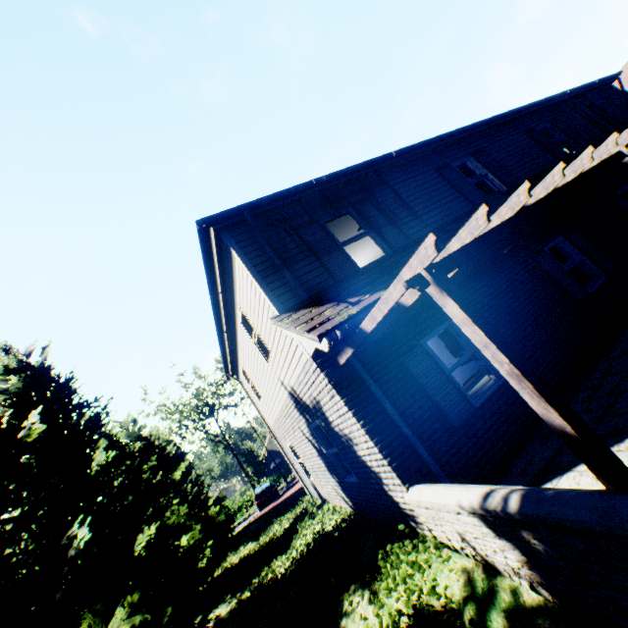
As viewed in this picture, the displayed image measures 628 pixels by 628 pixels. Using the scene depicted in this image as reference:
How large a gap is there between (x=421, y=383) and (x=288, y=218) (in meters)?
4.51

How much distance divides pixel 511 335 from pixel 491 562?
453 cm

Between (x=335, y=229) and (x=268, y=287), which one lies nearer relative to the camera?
(x=268, y=287)

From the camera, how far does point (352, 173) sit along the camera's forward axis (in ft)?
25.6

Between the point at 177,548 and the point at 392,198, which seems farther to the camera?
the point at 177,548

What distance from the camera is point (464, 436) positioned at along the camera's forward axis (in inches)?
221

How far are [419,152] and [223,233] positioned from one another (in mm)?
6253

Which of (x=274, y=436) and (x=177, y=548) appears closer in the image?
(x=177, y=548)

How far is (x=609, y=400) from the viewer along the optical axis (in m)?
5.12

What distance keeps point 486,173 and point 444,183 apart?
69.7 inches

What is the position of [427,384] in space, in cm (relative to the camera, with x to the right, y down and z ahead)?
(213, 132, 590)

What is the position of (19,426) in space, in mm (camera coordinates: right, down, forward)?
(-5810, 2214, 6188)

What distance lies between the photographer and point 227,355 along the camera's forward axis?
12.9m

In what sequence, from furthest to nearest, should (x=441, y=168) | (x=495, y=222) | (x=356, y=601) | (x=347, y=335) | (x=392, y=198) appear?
(x=441, y=168)
(x=392, y=198)
(x=356, y=601)
(x=347, y=335)
(x=495, y=222)

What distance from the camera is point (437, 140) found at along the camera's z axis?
29.9 feet

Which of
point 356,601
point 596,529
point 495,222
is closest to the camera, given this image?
point 596,529

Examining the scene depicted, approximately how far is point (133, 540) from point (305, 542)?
5375mm

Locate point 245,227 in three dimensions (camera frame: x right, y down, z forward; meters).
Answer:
(-1.48, -1.88, 6.80)

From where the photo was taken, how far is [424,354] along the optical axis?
618 centimetres

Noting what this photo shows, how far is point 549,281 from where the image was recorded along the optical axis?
7.89m

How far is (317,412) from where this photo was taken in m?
7.04

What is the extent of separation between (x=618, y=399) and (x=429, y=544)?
12.4 feet

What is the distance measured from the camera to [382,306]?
3.77 meters
